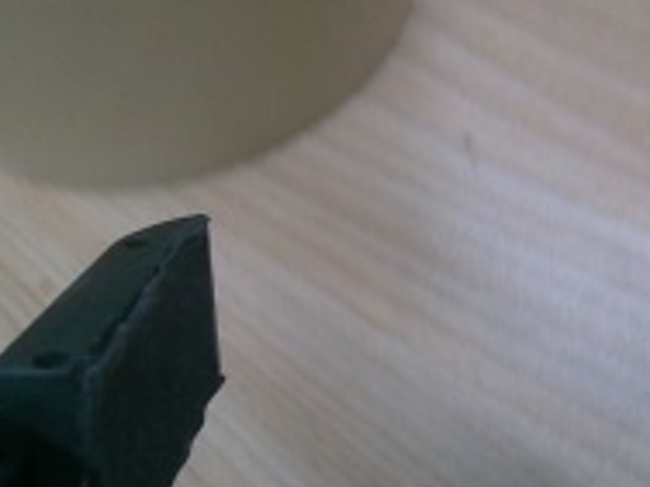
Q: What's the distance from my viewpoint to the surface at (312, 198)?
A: ~7 in.
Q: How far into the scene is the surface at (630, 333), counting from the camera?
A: ~6 in.
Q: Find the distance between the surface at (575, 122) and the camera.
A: ~7 in.
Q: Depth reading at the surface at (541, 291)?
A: ~6 in.
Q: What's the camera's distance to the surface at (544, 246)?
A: ~6 in.
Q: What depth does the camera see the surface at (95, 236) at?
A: ~7 in.
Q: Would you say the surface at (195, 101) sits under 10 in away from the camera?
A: Yes.
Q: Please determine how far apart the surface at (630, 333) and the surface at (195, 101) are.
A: ~4 in.
